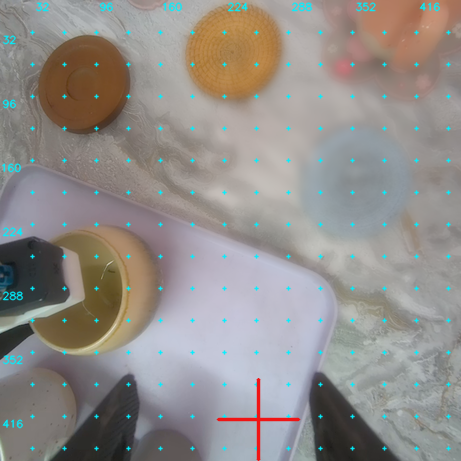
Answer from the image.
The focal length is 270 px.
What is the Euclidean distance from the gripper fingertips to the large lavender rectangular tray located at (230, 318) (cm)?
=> It's 18.2 centimeters.
